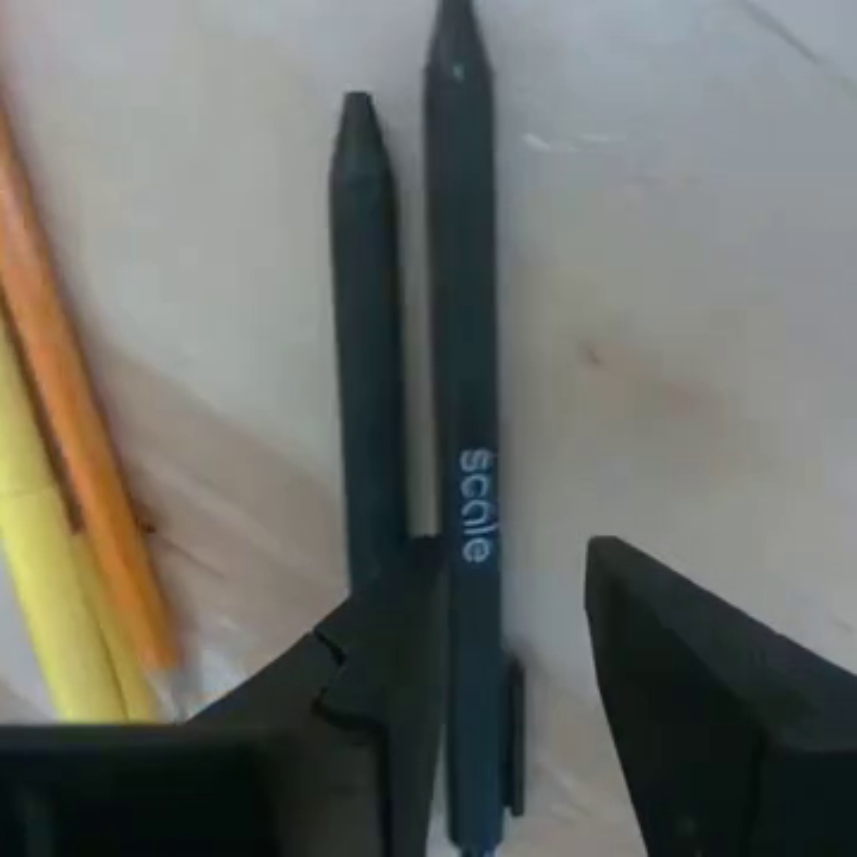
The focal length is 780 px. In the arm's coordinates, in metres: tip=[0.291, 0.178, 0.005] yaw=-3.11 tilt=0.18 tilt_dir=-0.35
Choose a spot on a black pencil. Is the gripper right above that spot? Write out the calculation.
Black pencil: at (360, 194)
Where the gripper would land: (527, 513)
Offset right in the image ~ -0.025 m
Offset up in the image ~ 0.050 m
Image right, in the arm's axes = (cos(yaw), sin(yaw)) = (cos(-3.11), sin(-3.11)) = (-1.000, -0.032)
Image up, in the arm's axes = (-sin(yaw), cos(yaw)) = (0.032, -1.000)
Move = offset right * image right + offset up * image up = -0.025 * (-1.000, -0.032) + 0.050 * (0.032, -1.000) = (0.027, -0.049) m
New position = tip + move = (0.291, 0.178) + (0.027, -0.049) = (0.318, 0.129) m
Length of the move = sqrt(0.027**2 + (-0.049)**2) = 0.056 m
Lined up (within 0.02 m)? 0.056 >= 0.02, so no
